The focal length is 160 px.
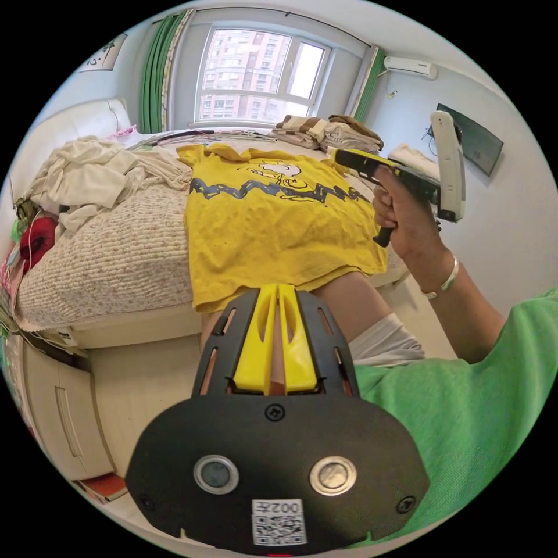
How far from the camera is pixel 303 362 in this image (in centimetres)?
6.9

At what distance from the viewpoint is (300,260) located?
1.190 feet

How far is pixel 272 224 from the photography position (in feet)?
1.167

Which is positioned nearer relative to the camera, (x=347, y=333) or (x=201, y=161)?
(x=347, y=333)

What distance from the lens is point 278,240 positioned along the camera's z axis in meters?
0.359

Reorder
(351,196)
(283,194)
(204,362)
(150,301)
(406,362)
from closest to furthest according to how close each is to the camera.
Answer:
(204,362)
(406,362)
(150,301)
(283,194)
(351,196)

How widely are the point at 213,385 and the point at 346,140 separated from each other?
4.519ft

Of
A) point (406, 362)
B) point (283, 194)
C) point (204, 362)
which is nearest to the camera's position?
point (204, 362)

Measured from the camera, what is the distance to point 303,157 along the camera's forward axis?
0.708 meters

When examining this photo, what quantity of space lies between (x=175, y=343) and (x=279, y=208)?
77.8cm

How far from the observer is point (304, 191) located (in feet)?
1.516

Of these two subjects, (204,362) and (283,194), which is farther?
(283,194)

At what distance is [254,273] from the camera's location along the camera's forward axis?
31.6 centimetres

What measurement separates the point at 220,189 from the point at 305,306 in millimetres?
423

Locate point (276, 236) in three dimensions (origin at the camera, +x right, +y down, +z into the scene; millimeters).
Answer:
(-13, -103, 357)

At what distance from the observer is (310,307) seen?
0.321 feet

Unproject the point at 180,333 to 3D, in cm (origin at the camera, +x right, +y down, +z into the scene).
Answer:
(-44.5, 22.5, 61.5)

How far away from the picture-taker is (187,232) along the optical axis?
286mm

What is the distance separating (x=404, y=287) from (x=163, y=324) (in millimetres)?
1841

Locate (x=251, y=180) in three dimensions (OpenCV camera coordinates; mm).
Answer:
(-92, -308, 436)

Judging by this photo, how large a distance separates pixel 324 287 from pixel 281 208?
0.699ft

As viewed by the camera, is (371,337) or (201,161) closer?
(371,337)

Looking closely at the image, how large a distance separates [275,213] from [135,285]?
36.4cm
